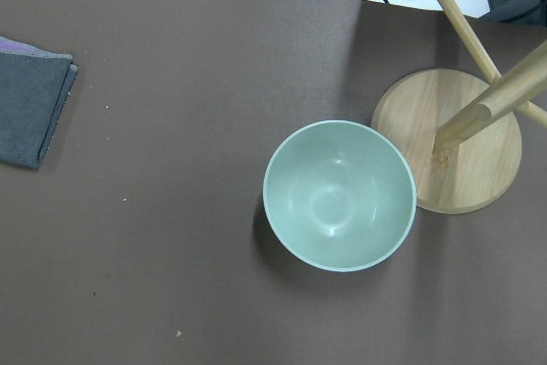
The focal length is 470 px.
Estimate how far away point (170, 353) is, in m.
0.433
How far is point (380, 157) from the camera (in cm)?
43.8
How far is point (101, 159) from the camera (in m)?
0.485
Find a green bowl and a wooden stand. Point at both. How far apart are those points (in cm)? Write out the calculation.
Green bowl: at (339, 186), depth: about 46.2 cm
Wooden stand: at (450, 121), depth: about 43.6 cm
Difference across the image: about 11.6 cm
Depth difference = 46.2 - 43.6 = 2.6 cm
Distance = sqrt(difference across the image^2 + depth difference^2) = sqrt(11.6^2 + 2.6^2) = 11.9 cm
